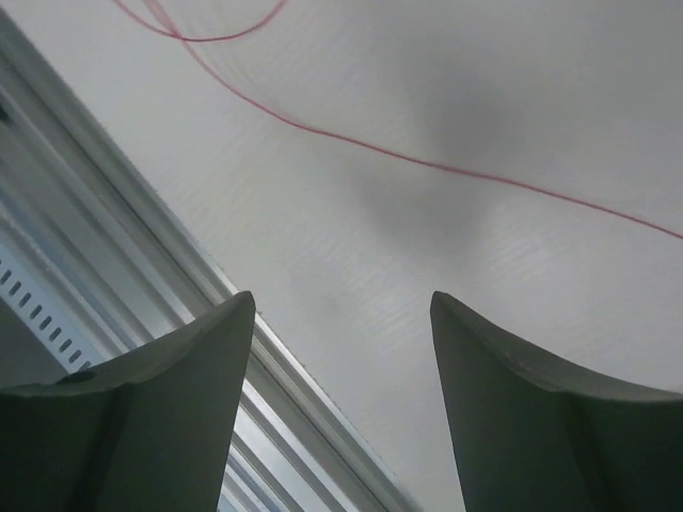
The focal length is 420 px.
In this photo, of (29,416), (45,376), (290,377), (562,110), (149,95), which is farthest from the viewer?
(45,376)

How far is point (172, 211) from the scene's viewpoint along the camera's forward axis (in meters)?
0.26

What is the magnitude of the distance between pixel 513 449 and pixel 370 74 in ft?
0.63

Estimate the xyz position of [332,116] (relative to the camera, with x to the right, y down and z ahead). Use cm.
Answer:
(-0.7, -7.6, 22.5)

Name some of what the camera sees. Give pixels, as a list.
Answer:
- red cable (427,162)

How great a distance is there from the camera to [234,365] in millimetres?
127

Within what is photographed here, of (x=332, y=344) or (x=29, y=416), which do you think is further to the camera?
(x=332, y=344)

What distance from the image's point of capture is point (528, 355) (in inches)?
3.50

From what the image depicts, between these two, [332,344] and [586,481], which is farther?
[332,344]

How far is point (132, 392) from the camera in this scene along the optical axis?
68 mm

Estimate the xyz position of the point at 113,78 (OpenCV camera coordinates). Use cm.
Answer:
(-13.9, -10.6, 24.7)

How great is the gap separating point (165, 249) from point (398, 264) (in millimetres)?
153

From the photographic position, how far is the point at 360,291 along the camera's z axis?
24.9cm

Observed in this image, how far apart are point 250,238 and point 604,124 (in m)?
0.20

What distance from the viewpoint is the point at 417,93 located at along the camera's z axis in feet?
0.70

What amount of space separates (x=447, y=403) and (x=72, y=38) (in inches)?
11.33

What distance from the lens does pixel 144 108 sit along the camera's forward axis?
247 millimetres

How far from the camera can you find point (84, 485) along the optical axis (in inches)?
2.33
